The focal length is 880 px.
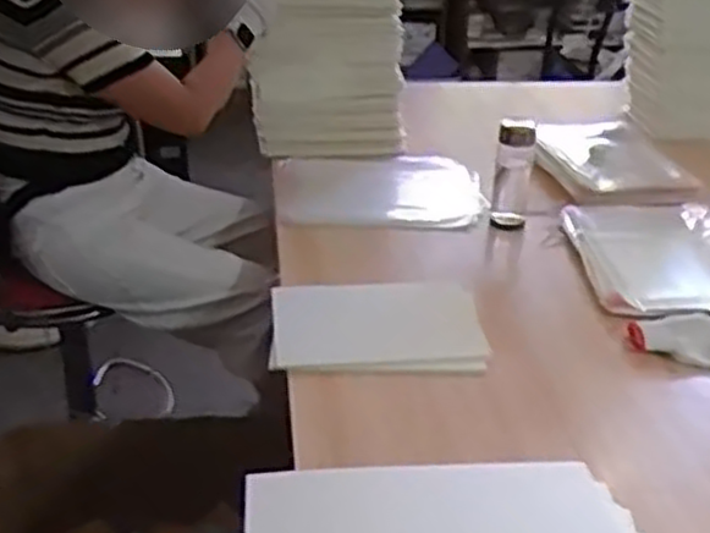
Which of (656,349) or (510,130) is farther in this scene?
(510,130)

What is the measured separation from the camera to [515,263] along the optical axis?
4.662 ft

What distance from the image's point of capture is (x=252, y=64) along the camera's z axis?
5.063 feet

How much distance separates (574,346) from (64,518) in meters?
0.975

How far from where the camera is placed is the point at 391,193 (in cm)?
155.8

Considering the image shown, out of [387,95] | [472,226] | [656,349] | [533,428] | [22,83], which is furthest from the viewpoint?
[387,95]

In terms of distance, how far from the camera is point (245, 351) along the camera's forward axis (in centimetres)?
155.7

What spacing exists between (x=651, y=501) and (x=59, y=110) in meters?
1.046

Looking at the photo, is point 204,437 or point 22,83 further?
point 204,437

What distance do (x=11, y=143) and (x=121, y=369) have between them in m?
0.523

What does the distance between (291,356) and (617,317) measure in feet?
1.551

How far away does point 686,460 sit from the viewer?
1035mm

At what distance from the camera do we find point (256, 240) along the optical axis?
1.727 m

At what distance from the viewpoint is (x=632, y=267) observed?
1422 mm

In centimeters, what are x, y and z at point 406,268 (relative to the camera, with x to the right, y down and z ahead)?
(8.3, 0.3, 142.0)

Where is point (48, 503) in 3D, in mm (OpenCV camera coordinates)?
(-546, 422, 1603)

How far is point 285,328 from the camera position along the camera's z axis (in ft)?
4.090

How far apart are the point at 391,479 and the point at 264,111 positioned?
3.471ft

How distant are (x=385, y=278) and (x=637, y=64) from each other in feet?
2.828

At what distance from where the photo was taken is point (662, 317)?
4.112 ft

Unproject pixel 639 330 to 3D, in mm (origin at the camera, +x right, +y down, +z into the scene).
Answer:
(400, 90, 1226)

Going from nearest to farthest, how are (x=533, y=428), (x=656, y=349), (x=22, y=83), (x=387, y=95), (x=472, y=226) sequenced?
1. (x=533, y=428)
2. (x=656, y=349)
3. (x=22, y=83)
4. (x=472, y=226)
5. (x=387, y=95)

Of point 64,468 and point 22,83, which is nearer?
point 22,83
